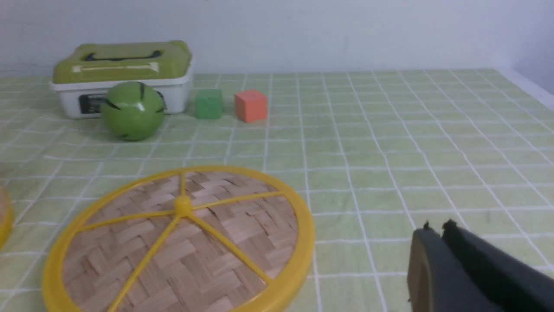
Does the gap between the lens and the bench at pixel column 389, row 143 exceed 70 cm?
no
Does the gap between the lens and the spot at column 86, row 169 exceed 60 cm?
no
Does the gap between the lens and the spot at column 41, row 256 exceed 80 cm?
no
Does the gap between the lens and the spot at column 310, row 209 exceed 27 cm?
yes
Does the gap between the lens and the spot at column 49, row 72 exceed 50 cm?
yes
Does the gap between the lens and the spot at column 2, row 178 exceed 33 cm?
yes
